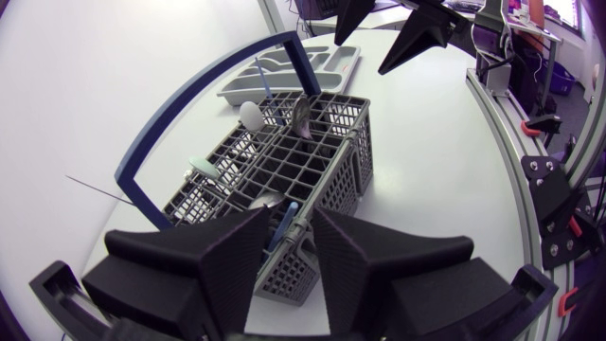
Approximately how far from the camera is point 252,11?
3.487 ft

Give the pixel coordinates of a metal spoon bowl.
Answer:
(266,200)

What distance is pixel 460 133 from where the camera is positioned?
0.928ft

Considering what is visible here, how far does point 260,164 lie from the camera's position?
203 millimetres

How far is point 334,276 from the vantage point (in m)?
0.07

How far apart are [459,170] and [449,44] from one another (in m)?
0.56

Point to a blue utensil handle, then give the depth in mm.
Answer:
(283, 223), 148 mm

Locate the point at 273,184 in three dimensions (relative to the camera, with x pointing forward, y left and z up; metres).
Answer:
(0.184, 0.018, -0.026)

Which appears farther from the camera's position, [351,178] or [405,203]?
[405,203]

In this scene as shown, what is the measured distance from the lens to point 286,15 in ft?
4.21

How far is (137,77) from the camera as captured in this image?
539 millimetres

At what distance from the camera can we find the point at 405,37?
0.504 feet

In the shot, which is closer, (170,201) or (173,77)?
(170,201)

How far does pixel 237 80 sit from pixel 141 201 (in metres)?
0.56

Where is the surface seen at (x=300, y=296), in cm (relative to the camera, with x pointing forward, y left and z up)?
(18.9, -0.7, -14.7)

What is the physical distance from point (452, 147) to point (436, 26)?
21.4 cm

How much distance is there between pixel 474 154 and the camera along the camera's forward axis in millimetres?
246

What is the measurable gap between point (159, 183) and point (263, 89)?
35.0cm

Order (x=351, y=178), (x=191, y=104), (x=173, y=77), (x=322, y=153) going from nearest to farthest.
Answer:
(x=322, y=153) < (x=351, y=178) < (x=173, y=77) < (x=191, y=104)
